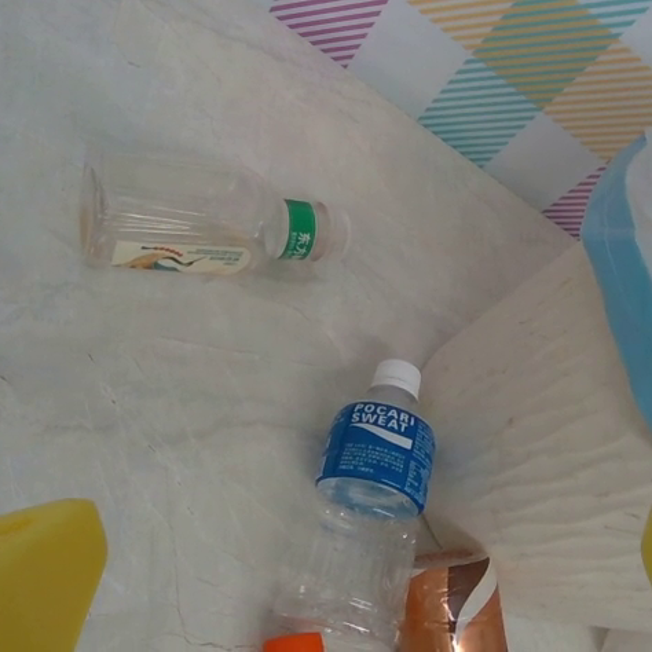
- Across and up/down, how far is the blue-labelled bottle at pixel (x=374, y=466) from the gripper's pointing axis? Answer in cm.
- You'd move 0.3 cm right and 12.2 cm down.
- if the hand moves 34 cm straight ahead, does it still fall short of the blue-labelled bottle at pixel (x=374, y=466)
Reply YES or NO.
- NO
